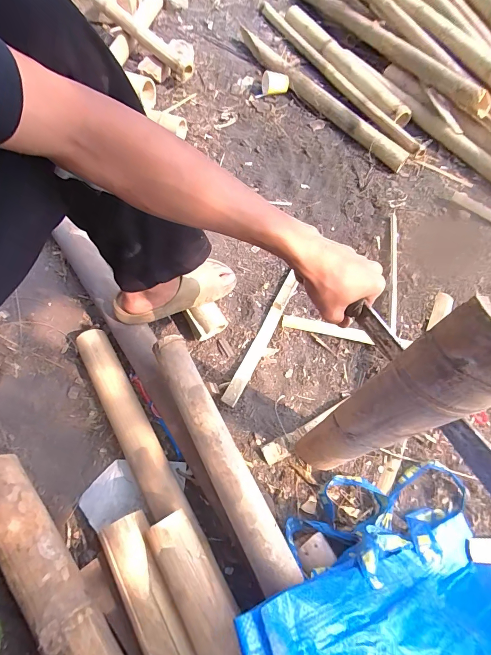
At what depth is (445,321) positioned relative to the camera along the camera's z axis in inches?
9.38

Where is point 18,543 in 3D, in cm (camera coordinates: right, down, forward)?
(-34.3, 32.6, 50.2)

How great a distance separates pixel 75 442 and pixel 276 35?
59.14 inches

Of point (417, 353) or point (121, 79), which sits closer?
point (417, 353)

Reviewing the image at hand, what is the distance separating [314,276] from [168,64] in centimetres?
112.1

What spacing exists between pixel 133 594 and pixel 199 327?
1.498ft

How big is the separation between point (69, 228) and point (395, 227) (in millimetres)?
823

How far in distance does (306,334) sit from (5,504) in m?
0.639

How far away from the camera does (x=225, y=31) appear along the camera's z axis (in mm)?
1290

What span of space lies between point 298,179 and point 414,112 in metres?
0.430

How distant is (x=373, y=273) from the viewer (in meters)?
0.383

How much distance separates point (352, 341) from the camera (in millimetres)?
763

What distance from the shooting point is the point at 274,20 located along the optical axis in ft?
4.146

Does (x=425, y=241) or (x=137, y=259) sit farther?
(x=425, y=241)

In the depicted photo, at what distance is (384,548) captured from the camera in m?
0.557

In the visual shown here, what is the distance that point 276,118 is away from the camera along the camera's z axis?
3.543 ft

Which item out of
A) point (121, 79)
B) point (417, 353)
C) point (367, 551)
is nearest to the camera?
point (417, 353)

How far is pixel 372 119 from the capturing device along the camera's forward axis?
1.099m

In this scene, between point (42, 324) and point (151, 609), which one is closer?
point (151, 609)

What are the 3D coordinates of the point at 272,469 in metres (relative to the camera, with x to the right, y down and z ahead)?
(0.054, 0.281, 0.656)

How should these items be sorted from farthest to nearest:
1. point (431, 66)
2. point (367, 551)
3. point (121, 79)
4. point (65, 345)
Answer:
point (431, 66) > point (65, 345) > point (367, 551) > point (121, 79)

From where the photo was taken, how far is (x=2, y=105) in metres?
0.215

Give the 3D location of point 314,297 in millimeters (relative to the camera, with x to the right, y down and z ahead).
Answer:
(82, -36, 395)
